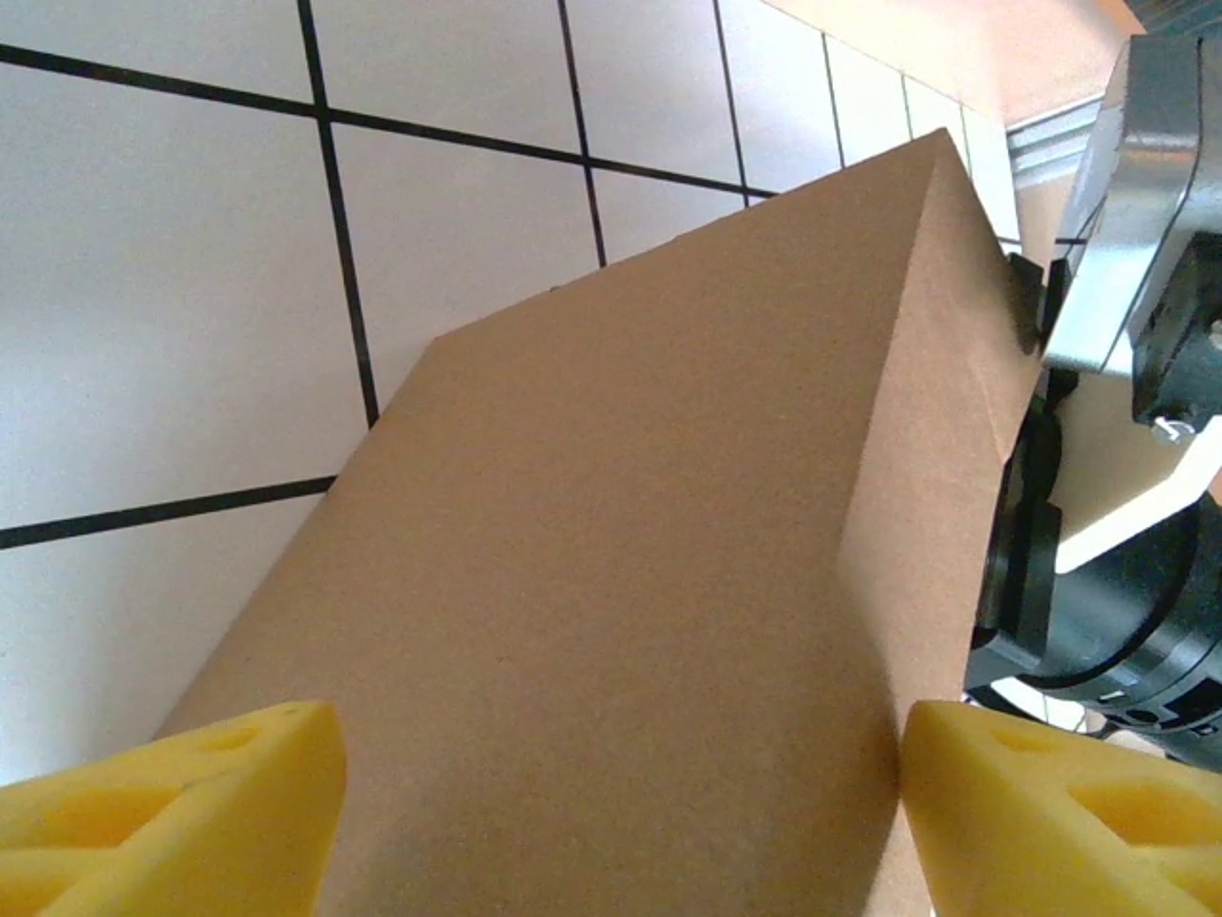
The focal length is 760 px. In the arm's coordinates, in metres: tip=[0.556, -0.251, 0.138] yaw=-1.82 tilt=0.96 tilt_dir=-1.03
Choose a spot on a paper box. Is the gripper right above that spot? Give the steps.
Paper box: pixel (631, 574)
Where the gripper would land: (618, 737)
Gap right in the image ≈ 0.006 m
Gap up in the image ≈ 0.020 m
Image right, in the arm's axes = (cos(yaw), sin(yaw)) = (cos(-1.82), sin(-1.82)) = (-0.247, -0.969)
Image up, in the arm's axes = (-sin(yaw), cos(yaw)) = (0.969, -0.247)
Move = gap right * image right + gap up * image up = 0.006 * (-0.247, -0.969) + 0.020 * (0.969, -0.247) = (0.018, -0.011) m
Target = tip + move = (0.556, -0.251) + (0.018, -0.011) = (0.574, -0.262) m
Length of the move = sqrt(0.018^2 + (-0.011)^2) = 0.021 m
Lined up (within 0.02 m)? 0.021 >= 0.02, so no
